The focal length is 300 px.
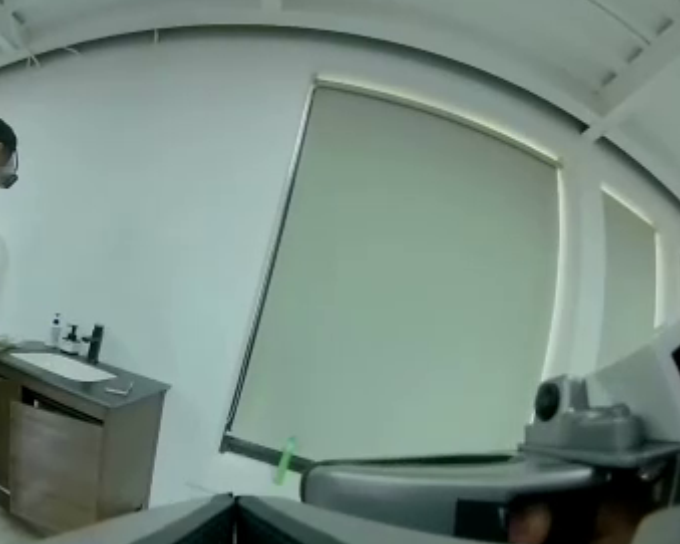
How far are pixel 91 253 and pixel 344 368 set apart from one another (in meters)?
1.407

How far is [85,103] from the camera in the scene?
1420 mm

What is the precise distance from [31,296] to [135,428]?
1.059 meters

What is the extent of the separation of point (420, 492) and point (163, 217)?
1.525 meters

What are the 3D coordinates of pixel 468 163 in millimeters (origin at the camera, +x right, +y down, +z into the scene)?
(761, -637, 1854)

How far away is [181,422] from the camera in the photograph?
109.1 cm

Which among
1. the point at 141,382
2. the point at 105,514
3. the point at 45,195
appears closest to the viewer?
the point at 105,514

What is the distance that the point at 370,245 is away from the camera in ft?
5.312

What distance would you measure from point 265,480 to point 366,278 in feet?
3.628

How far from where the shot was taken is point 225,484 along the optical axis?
106.2 centimetres

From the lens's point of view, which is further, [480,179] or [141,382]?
[480,179]

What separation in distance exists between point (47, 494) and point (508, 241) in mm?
2453

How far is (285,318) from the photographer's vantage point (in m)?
1.457

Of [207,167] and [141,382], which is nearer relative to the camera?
[141,382]

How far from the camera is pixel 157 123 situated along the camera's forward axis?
1438 millimetres

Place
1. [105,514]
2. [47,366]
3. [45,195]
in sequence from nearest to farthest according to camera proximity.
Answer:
[105,514] < [47,366] < [45,195]

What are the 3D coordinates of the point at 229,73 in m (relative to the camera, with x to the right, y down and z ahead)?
(-0.542, -1.176, 1.595)

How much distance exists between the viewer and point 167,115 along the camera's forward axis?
1459 mm

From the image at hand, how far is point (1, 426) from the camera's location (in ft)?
1.750

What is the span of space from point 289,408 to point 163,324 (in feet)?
2.413

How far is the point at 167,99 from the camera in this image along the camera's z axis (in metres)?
1.490

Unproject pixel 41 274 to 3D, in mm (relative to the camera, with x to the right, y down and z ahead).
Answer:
(-1544, -81, 1115)

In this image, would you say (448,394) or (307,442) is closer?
(307,442)
